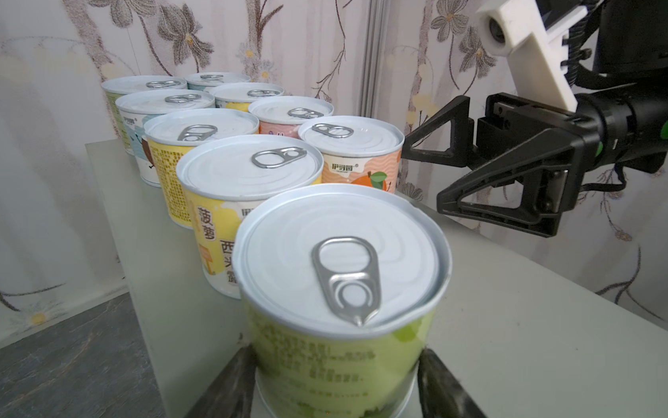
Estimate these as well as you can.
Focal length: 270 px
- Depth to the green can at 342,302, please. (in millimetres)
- Depth: 71 mm.
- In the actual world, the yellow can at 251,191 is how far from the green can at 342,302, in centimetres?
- I get 7.1 cm.
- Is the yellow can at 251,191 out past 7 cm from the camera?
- yep
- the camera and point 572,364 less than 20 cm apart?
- yep
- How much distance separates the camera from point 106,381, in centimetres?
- Roughly 43.2 cm.
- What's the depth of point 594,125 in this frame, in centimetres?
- Around 16.2 cm.
